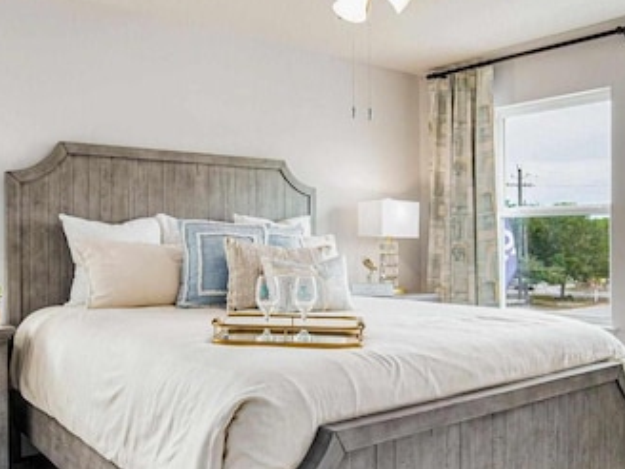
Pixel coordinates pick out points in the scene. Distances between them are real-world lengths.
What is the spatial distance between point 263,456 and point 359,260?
3426 mm

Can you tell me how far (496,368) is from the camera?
212 centimetres

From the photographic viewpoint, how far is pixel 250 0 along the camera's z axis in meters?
3.64

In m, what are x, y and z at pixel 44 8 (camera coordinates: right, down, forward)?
(-1.46, -1.23, 3.43)

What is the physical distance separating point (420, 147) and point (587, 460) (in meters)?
3.34

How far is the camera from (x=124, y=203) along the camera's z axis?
3.64m

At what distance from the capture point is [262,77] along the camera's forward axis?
437 cm

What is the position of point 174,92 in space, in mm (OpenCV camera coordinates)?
(-859, -873, 3931)

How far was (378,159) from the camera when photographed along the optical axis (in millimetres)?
5065

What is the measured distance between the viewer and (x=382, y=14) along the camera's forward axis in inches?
153

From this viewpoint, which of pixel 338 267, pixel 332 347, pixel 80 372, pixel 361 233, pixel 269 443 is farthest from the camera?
pixel 361 233

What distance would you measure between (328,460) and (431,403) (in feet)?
1.49

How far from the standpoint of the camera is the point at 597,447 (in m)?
2.45

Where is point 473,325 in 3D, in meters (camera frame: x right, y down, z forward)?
(0.60, 0.34, 2.46)

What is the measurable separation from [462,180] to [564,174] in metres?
0.69

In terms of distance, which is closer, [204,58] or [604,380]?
[604,380]

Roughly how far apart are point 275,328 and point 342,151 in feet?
9.60

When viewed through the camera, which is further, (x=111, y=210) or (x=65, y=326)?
(x=111, y=210)

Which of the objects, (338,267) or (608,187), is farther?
(608,187)

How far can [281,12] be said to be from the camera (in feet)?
12.6

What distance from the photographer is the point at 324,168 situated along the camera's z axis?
4.73 meters

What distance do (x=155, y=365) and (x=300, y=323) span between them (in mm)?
519

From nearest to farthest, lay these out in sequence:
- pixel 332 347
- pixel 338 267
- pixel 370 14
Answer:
pixel 332 347
pixel 338 267
pixel 370 14
